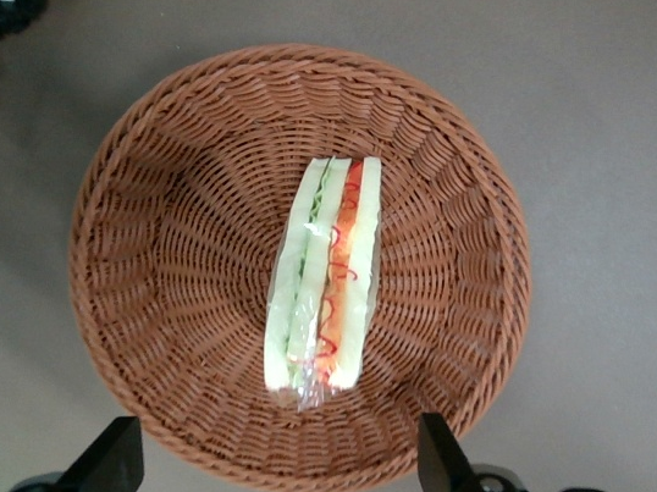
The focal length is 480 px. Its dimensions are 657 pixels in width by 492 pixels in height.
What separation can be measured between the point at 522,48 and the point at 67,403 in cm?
43.6

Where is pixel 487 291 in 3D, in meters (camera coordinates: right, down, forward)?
(0.101, 0.029, 0.297)

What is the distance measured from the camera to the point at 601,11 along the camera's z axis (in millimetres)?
301

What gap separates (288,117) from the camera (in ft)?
1.047

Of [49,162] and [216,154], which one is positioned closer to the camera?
[216,154]

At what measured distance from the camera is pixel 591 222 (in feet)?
1.062

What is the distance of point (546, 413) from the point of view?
35.1cm

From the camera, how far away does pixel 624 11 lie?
0.300 metres

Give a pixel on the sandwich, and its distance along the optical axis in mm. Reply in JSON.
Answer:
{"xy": [326, 278], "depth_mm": 250}

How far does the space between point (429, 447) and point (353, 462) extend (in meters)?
0.220

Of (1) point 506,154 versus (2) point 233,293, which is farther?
(2) point 233,293

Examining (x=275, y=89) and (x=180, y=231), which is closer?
(x=275, y=89)

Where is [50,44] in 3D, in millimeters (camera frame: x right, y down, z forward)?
(-193, -140, 340)

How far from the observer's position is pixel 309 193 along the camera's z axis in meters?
0.286

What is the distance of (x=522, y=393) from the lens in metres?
0.351

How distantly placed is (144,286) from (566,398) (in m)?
0.325

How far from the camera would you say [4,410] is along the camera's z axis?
397mm

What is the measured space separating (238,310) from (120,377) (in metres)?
0.091
